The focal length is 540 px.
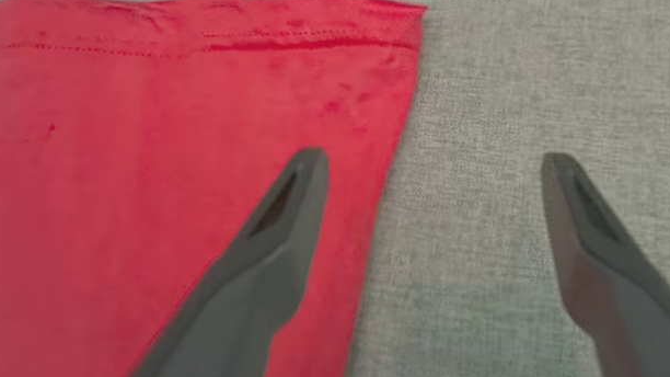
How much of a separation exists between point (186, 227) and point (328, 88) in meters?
0.065

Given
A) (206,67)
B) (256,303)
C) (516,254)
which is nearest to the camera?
(256,303)

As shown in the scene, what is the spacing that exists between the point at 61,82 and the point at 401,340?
15.7cm

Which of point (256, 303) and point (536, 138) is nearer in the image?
point (256, 303)

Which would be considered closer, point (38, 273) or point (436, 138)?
point (436, 138)

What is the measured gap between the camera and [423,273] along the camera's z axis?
6.42 inches

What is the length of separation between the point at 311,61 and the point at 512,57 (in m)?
0.070

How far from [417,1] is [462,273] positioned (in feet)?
0.317

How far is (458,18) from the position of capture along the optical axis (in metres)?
0.181

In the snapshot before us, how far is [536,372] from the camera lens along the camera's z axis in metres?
0.150

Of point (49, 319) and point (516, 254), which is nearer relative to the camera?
point (516, 254)

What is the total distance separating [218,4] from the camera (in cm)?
20.6

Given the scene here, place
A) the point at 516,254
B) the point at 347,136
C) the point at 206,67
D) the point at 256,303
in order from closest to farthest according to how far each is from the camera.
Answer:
the point at 256,303 < the point at 516,254 < the point at 347,136 < the point at 206,67

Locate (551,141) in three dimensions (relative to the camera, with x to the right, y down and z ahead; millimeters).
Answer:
(68, -14, 162)

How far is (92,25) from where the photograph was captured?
21.8cm

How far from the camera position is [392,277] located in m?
0.165

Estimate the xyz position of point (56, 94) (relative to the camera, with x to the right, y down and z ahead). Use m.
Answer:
(-0.103, -0.036, 0.213)

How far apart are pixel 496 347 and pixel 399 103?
0.080m

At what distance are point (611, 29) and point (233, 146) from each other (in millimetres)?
135

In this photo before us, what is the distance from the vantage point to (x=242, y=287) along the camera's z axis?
7.9 cm

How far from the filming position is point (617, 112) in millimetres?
159

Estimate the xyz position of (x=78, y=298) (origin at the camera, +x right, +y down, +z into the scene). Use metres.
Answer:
(-0.081, 0.034, 0.190)

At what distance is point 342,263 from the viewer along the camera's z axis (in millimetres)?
168
